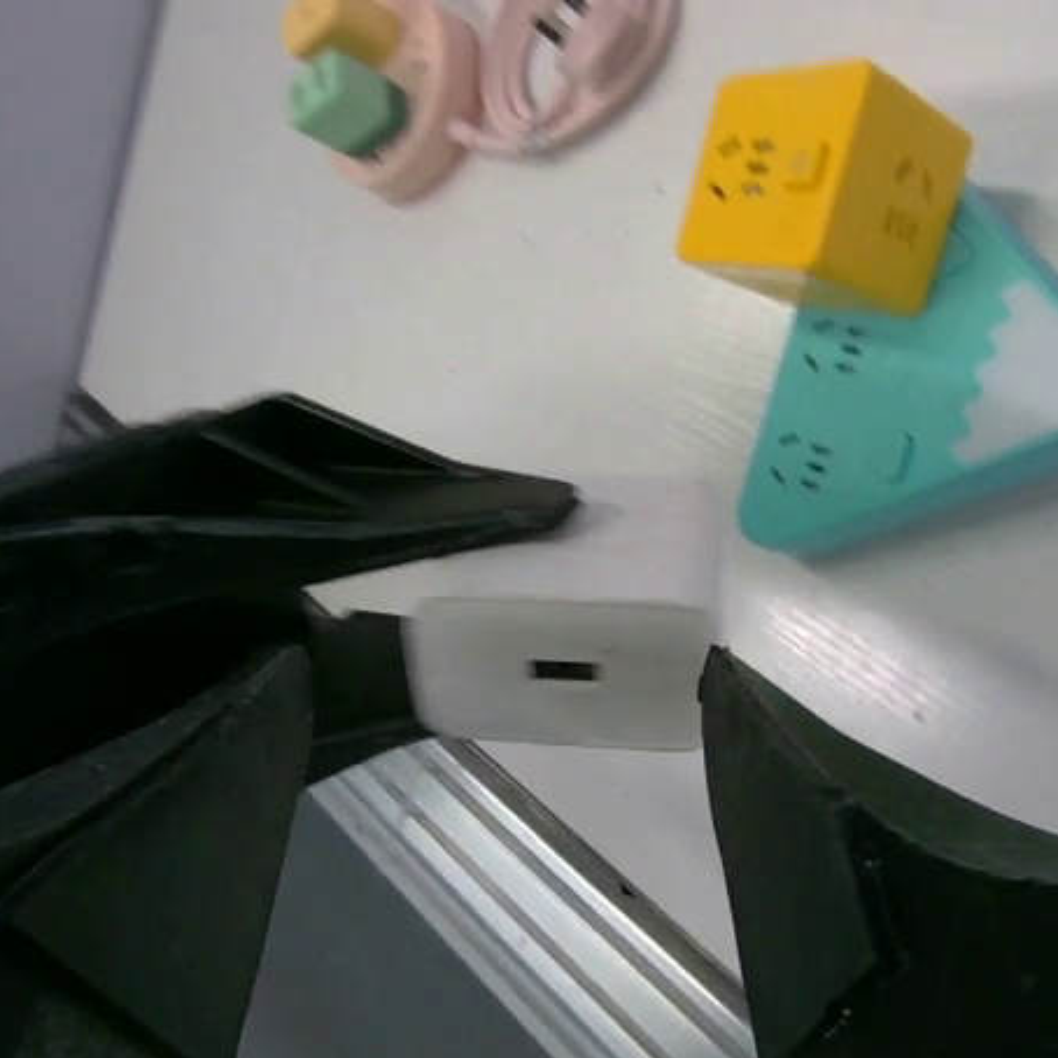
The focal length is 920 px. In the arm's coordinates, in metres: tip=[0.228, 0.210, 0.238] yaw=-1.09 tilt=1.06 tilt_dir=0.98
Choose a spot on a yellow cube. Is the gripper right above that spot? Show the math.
Yellow cube: at (830, 175)
Spot straight below the gripper: (537, 662)
Offset right in the image ≈ -0.005 m (as if seen from straight overhead; perspective puts the point's pixel right of the landing spot)
Offset up in the image ≈ 0.123 m
Image right, in the arm's axes = (cos(yaw), sin(yaw)) = (cos(-1.09), sin(-1.09)) = (0.462, -0.887)
Image up, in the arm's axes = (-sin(yaw), cos(yaw)) = (0.887, 0.462)
Move = offset right * image right + offset up * image up = -0.005 * (0.462, -0.887) + 0.123 * (0.887, 0.462) = (0.107, 0.061) m
New position = tip + move = (0.228, 0.210) + (0.107, 0.061) = (0.335, 0.271) m
Length of the move = sqrt(0.107^2 + 0.061^2) = 0.123 m
Lined up (within 0.02 m)? 0.123 >= 0.02, so no
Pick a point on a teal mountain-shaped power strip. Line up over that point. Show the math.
Teal mountain-shaped power strip: at (903, 418)
Spot straight below the gripper: (537, 662)
Offset right in the image ≈ -0.005 m (as if seen from straight overhead; perspective puts the point's pixel right of the landing spot)
Offset up in the image ≈ 0.061 m
Image right, in the arm's axes = (cos(yaw), sin(yaw)) = (cos(-1.09), sin(-1.09)) = (0.462, -0.887)
Image up, in the arm's axes = (-sin(yaw), cos(yaw)) = (0.887, 0.462)
Move = offset right * image right + offset up * image up = -0.005 * (0.462, -0.887) + 0.061 * (0.887, 0.462) = (0.052, 0.033) m
New position = tip + move = (0.228, 0.210) + (0.052, 0.033) = (0.280, 0.243) m
Length of the move = sqrt(0.052^2 + 0.033^2) = 0.062 m
Lined up already (within 0.02 m)? 0.062 >= 0.02, so no
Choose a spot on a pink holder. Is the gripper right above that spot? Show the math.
Pink holder: at (436, 59)
Spot straight below the gripper: (537, 662)
Offset right in the image ≈ -0.234 m
Offset up in the image ≈ 0.262 m
Image right, in the arm's axes = (cos(yaw), sin(yaw)) = (cos(-1.09), sin(-1.09)) = (0.462, -0.887)
Image up, in the arm's axes = (-sin(yaw), cos(yaw)) = (0.887, 0.462)
Move = offset right * image right + offset up * image up = -0.234 * (0.462, -0.887) + 0.262 * (0.887, 0.462) = (0.124, 0.329) m
New position = tip + move = (0.228, 0.210) + (0.124, 0.329) = (0.352, 0.539) m
Length of the move = sqrt(0.124^2 + 0.329^2) = 0.352 m
Lined up (within 0.02 m)? 0.352 >= 0.02, so no
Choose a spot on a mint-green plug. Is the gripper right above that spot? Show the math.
Mint-green plug: at (348, 106)
Spot straight below the gripper: (537, 662)
Offset right in the image ≈ -0.260 m
Offset up in the image ≈ 0.235 m
Image right, in the arm's axes = (cos(yaw), sin(yaw)) = (cos(-1.09), sin(-1.09)) = (0.462, -0.887)
Image up, in the arm's axes = (-sin(yaw), cos(yaw)) = (0.887, 0.462)
Move = offset right * image right + offset up * image up = -0.260 * (0.462, -0.887) + 0.235 * (0.887, 0.462) = (0.088, 0.339) m
New position = tip + move = (0.228, 0.210) + (0.088, 0.339) = (0.316, 0.549) m
Length of the move = sqrt(0.088^2 + 0.339^2) = 0.350 m
Lined up (within 0.02 m)? 0.350 >= 0.02, so no
